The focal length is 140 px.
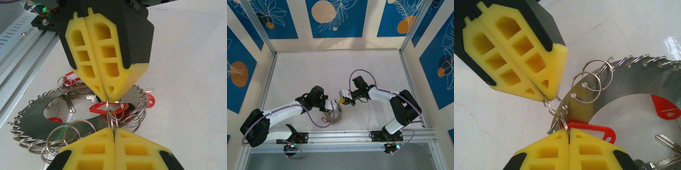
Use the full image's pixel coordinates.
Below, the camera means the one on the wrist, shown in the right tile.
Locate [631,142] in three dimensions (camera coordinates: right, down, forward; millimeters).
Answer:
(70, 64, 152)

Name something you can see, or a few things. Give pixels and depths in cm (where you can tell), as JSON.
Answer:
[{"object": "red tag", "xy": [592, 127], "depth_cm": 10.9}, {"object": "keyring", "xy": [624, 81]}]

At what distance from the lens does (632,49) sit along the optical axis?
7.03 inches

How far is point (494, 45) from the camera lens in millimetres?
78

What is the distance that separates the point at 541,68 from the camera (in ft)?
0.289

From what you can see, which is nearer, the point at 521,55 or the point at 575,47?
the point at 521,55

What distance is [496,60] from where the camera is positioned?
0.086m

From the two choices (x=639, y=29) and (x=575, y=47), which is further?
(x=575, y=47)

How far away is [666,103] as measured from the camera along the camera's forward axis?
0.129 m

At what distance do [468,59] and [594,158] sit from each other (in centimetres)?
8.7

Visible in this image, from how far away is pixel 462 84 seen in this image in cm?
32.0

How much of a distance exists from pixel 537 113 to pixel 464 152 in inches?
6.87

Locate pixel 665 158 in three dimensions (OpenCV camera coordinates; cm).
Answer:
(9.7, 7.3, 13.6)

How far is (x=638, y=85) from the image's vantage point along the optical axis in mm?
105

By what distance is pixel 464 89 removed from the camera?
31.1 cm

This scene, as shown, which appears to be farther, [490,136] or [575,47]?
[490,136]

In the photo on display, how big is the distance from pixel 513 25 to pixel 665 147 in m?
0.172

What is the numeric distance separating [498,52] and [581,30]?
6.53 inches
